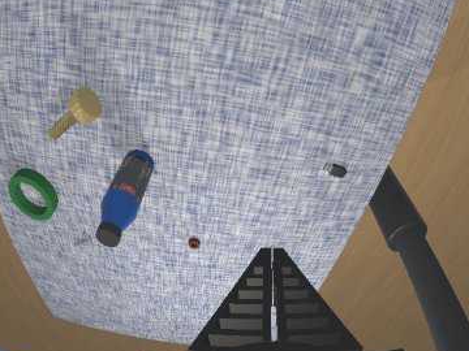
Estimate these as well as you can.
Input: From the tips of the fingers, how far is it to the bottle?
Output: Around 25.3 cm, I'd say.
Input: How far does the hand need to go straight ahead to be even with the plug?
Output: Roughly 29.6 cm ahead of the tips.
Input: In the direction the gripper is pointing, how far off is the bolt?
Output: Roughly 20.0 cm ahead of the tips.
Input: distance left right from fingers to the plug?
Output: Best guess: 10.1 cm right.
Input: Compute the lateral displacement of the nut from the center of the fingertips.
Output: I'd say 14.1 cm left.
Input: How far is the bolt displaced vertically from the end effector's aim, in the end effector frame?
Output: Should be 6.0 cm up.
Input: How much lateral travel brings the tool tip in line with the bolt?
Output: From here, 23.7 cm left.
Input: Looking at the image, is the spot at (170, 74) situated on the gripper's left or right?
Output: For the spot at (170, 74), it's left.
